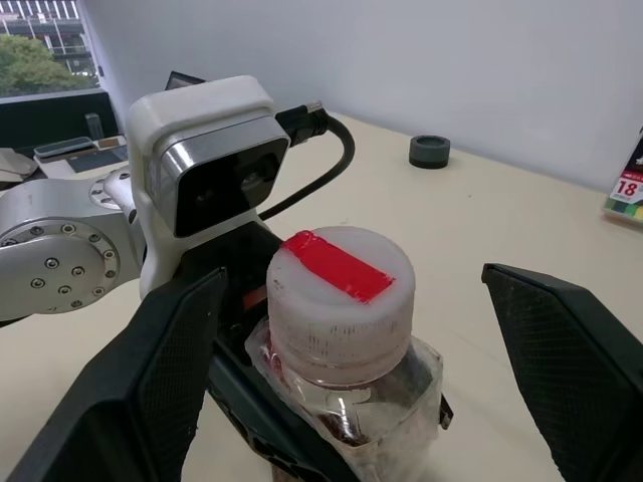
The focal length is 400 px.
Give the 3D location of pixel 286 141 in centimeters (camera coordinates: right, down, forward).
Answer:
(-1.0, -3.5, 13.7)

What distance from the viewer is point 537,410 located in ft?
0.263

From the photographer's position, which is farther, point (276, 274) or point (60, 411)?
point (276, 274)

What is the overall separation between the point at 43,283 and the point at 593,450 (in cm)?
22.5

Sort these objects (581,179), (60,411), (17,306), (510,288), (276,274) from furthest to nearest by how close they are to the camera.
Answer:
(581,179), (17,306), (276,274), (510,288), (60,411)

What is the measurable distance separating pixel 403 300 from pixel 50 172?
84.4cm

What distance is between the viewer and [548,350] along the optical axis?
0.077m

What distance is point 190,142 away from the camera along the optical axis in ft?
0.401

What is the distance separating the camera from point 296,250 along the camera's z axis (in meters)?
0.127

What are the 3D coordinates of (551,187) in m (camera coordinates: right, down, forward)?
(0.342, -0.079, 0.572)

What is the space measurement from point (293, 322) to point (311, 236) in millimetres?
34

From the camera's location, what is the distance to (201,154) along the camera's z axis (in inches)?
4.77

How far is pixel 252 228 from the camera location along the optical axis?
17.8 centimetres

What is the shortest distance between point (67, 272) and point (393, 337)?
17.4 centimetres

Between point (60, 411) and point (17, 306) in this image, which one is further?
point (17, 306)

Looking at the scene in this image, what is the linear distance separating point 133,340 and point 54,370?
294 mm

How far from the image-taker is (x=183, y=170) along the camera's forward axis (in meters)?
0.119

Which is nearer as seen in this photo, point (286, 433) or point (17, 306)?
point (286, 433)

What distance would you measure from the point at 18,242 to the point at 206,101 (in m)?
0.129

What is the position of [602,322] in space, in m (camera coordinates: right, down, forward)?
(0.051, 0.014, 0.069)

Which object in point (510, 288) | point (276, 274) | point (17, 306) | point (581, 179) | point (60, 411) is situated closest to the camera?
point (60, 411)

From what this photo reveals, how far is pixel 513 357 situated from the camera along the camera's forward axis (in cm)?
9.0

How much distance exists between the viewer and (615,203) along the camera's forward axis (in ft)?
1.554
